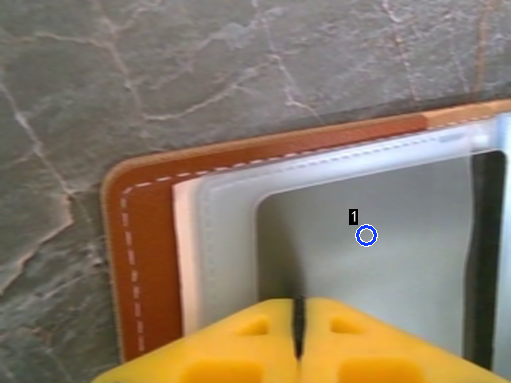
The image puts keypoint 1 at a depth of 10.0 centimetres.
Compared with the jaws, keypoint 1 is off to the right.
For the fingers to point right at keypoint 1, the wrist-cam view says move up.
